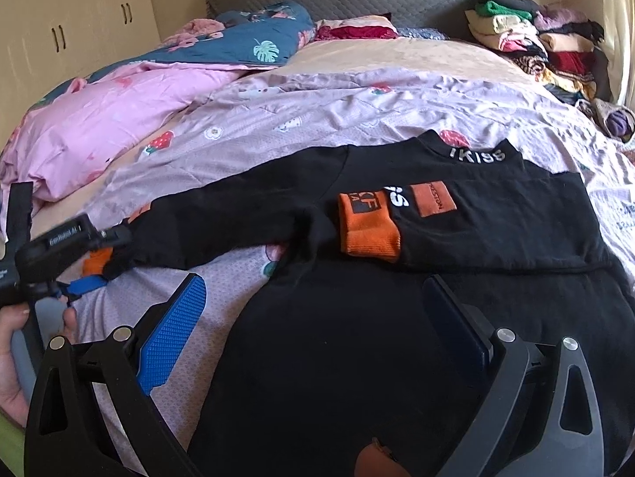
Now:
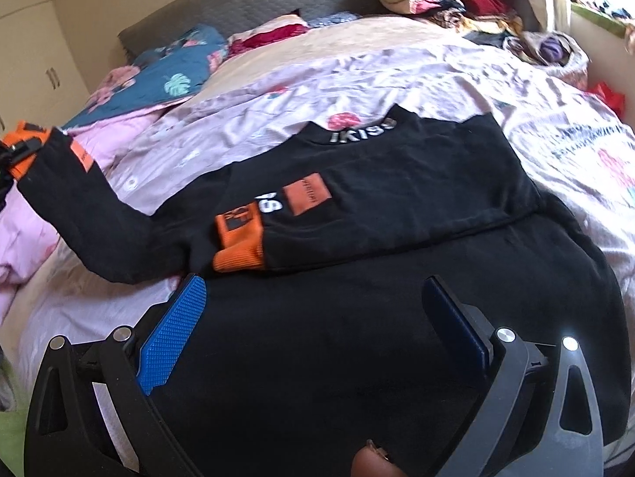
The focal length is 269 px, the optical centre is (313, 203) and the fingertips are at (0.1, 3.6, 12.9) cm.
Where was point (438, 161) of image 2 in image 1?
[539, 203]
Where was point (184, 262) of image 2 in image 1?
[295, 233]
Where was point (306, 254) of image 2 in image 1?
[439, 256]
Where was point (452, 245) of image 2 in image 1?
[549, 279]
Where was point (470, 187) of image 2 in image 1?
[562, 234]
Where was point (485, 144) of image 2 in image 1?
[574, 200]
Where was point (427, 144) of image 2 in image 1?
[531, 185]
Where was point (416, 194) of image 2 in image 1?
[524, 226]
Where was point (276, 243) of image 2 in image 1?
[412, 239]
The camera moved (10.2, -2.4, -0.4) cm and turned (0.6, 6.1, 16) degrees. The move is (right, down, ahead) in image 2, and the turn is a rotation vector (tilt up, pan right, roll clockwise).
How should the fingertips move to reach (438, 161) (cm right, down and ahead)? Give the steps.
In image 1: (539, 203)
Lens distortion: too large to triangulate
Depth: about 27.7 cm
Right of the camera: about 14.0 cm
Down from the camera: about -4.7 cm
From the fingertips = (right, down, depth) - fingertips = (14.0, -4.7, 27.7) - (0.1, 3.6, 12.9) = (13.9, -8.3, 14.8) cm
Would closing now pinch that exact spot? no
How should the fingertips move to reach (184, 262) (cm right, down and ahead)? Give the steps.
In image 1: (295, 233)
Lens distortion: too large to triangulate
Depth: about 25.8 cm
Right of the camera: about -13.8 cm
Down from the camera: about 6.3 cm
From the fingertips = (right, down, depth) - fingertips = (-13.8, 6.3, 25.8) - (0.1, 3.6, 12.9) = (-13.9, 2.7, 12.9) cm
Would closing now pinch that exact spot? no
